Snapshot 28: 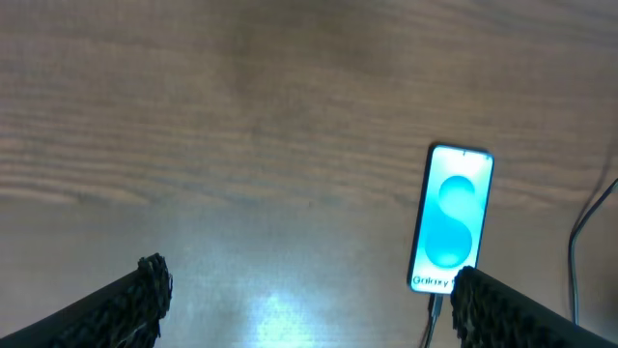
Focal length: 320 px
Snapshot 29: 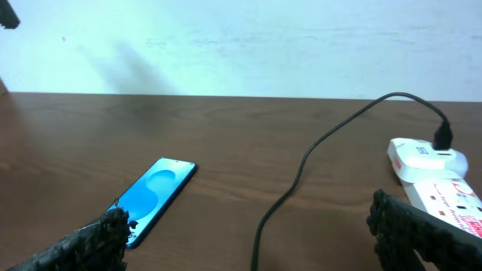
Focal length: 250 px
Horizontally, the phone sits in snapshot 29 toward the left.
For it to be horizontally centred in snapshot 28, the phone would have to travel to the left.
